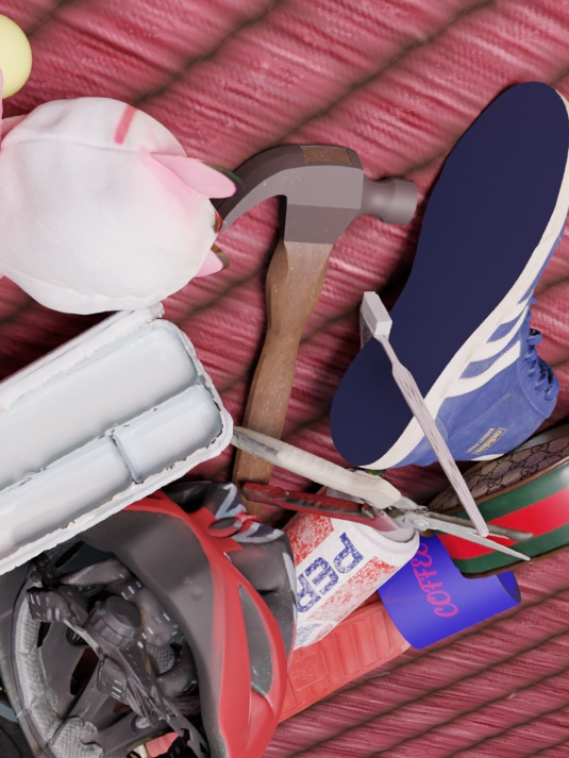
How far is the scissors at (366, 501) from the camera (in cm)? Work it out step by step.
Edge pixels: (232, 440), (528, 540)
Real size across the view ≈ 19.2 cm
Apparent size = √((528 - 232)² + (540 - 440)²) = 312 px
Focal length ≈ 980 px
Depth = focal length · real size / apparent size = 980 · 19.2 / 312 = 60.3 cm
